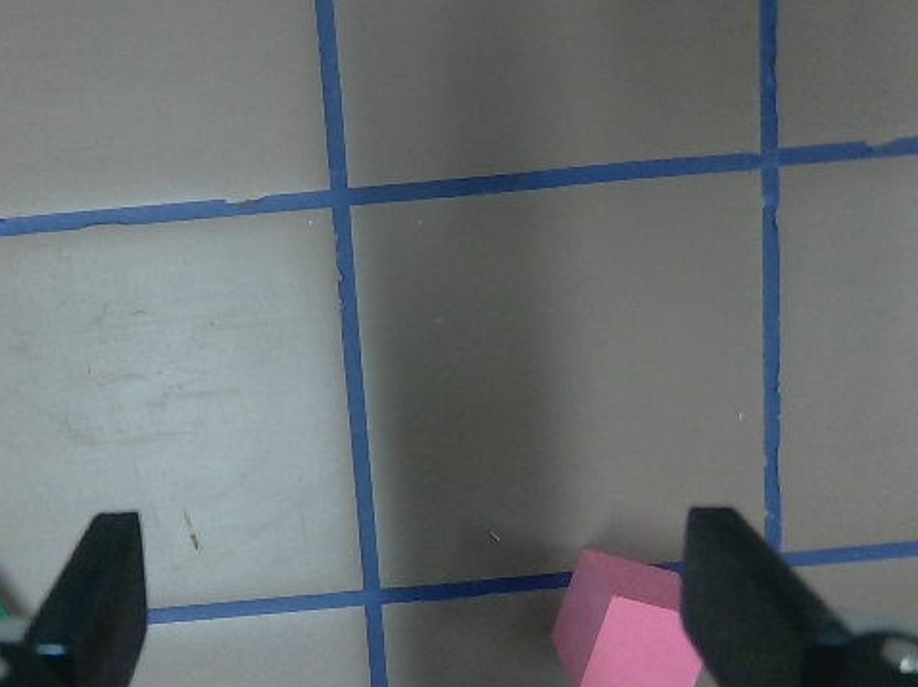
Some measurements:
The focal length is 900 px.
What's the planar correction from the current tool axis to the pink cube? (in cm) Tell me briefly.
Roughly 13.4 cm right and 21.4 cm down.
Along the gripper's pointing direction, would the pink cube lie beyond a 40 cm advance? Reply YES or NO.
NO
